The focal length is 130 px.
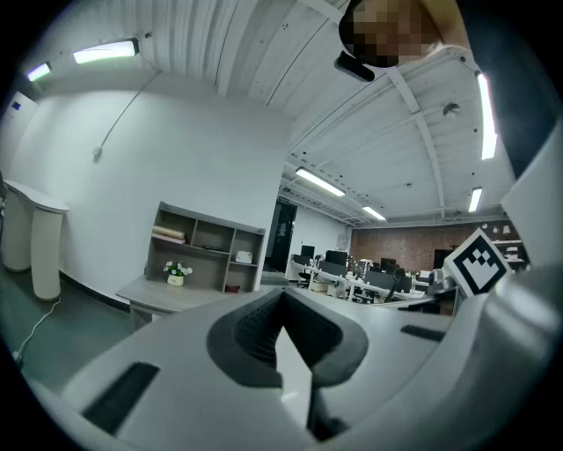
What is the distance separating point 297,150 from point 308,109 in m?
0.863

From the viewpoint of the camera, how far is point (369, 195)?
330.8 centimetres

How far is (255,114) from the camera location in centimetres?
122.4

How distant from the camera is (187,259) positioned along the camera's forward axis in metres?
0.922

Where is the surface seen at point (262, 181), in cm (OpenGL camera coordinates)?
(-19.4, 44.2, -126.3)

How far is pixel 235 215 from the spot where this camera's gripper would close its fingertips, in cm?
110.8

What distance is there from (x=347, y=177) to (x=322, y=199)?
1.177 metres

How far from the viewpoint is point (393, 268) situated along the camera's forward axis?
2.647 metres

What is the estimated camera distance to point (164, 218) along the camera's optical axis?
2.675 feet

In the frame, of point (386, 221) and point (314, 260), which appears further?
point (386, 221)

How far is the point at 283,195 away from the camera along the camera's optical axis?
3.930 metres

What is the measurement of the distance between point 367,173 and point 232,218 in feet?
9.019

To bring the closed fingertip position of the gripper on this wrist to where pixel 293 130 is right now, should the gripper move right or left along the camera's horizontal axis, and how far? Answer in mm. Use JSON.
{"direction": "right", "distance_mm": 159}

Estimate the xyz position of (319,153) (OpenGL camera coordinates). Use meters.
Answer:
(0.675, 1.311, -2.161)

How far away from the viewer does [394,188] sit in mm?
2530

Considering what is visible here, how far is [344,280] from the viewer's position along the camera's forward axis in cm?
244.8

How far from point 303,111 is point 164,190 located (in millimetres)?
1757

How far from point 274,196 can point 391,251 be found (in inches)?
204.55

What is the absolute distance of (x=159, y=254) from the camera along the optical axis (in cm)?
81.2

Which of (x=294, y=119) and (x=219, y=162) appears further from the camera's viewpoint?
(x=294, y=119)

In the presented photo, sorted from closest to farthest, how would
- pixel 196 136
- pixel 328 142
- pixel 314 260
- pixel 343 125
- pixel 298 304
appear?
pixel 298 304 → pixel 196 136 → pixel 343 125 → pixel 328 142 → pixel 314 260

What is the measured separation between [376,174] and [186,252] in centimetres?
331.0

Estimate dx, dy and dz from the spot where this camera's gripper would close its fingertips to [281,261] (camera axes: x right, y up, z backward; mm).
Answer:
(-48, -1150, -4391)

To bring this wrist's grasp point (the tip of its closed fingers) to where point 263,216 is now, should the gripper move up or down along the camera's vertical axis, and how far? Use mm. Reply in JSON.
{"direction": "up", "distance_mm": 152}

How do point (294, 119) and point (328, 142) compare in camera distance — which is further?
point (328, 142)

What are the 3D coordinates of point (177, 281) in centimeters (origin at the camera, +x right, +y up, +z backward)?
(-79.1, -41.5, -80.4)

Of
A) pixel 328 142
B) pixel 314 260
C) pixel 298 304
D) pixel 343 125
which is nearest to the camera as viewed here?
pixel 298 304
